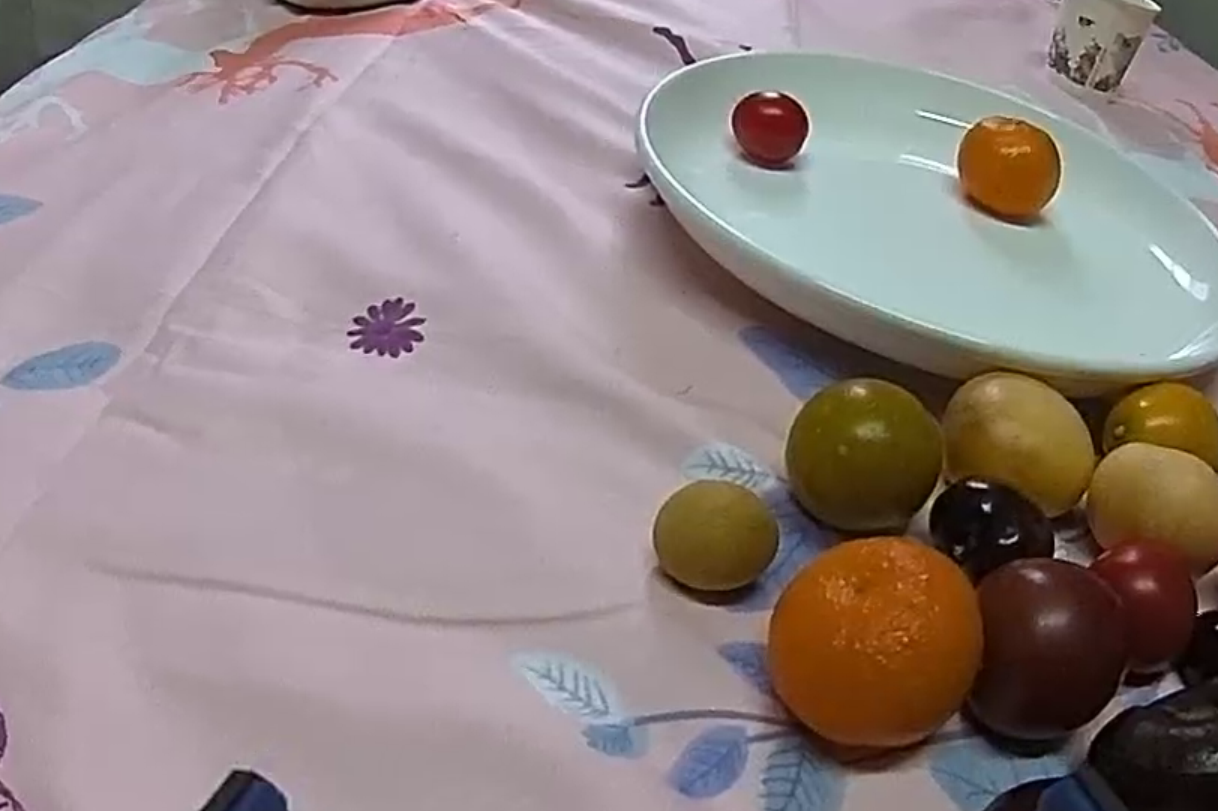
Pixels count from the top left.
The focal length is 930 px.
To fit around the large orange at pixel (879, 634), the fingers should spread 4 cm.
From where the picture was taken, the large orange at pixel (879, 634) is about 17 cm away.
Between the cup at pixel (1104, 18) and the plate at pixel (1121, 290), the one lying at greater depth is the cup.
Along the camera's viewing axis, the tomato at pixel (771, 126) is 36 cm out.
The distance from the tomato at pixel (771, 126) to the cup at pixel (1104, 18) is 33 cm.
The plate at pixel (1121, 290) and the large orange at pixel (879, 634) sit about 25 cm from each other.
